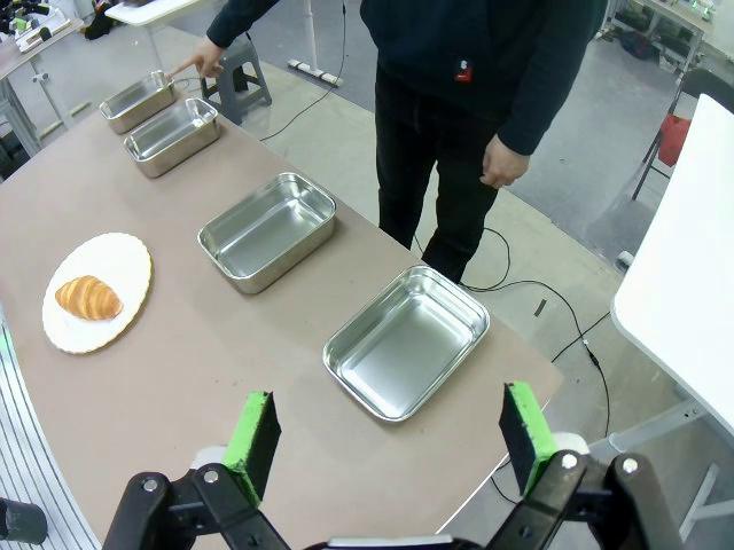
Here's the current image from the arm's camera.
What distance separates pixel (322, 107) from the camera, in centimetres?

Roughly 229.2 cm from the viewpoint.

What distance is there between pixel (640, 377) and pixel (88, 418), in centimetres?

Looks like 169.5 cm.

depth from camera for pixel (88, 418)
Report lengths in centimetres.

Close to 46.4 cm.

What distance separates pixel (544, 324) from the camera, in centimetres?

Approximately 149.5 cm.

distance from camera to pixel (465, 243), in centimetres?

Depth: 118.8 cm.

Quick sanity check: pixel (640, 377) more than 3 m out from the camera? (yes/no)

no

